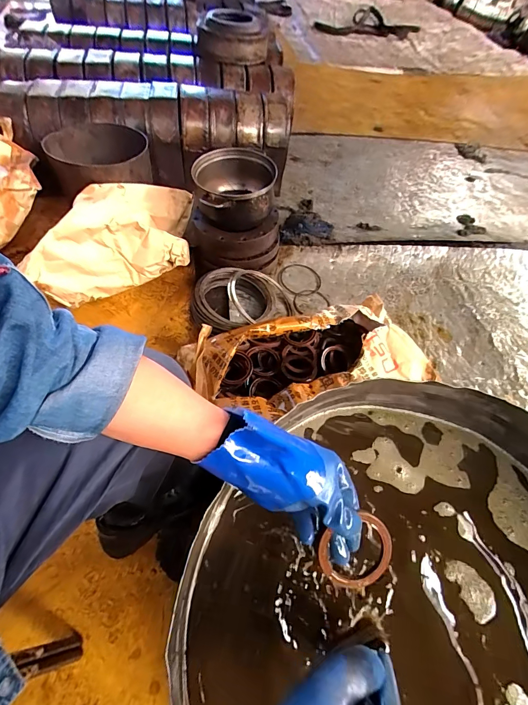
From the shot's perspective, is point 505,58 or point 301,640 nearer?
point 301,640

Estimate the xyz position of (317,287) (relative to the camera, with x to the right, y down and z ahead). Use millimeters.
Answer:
(156, -188, 1019)

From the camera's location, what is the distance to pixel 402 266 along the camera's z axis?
105.3 centimetres

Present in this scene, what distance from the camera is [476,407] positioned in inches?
19.58

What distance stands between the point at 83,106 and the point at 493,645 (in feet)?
4.827

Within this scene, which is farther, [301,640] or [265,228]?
[265,228]

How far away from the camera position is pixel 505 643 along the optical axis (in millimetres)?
401

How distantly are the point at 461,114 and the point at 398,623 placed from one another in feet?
6.030

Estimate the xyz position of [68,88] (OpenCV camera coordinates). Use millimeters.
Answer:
(-608, -820, 1093)

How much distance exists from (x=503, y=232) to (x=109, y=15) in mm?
1925

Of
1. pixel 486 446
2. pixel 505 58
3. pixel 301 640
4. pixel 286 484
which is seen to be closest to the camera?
pixel 286 484

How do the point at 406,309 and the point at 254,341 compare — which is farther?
the point at 406,309

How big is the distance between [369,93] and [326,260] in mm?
969

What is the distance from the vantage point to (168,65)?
1240 mm

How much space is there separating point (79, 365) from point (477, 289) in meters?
1.089

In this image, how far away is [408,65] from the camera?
5.392 feet

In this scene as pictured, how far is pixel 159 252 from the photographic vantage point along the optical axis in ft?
2.944

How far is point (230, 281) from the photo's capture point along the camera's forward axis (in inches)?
37.37

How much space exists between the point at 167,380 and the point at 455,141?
1.508 metres

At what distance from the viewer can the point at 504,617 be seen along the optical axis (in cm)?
41.4

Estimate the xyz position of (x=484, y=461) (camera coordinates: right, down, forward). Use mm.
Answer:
(326, 162, 519)

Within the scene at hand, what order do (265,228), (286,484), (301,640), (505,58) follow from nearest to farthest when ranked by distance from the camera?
(286,484), (301,640), (265,228), (505,58)

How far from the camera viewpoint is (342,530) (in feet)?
1.212
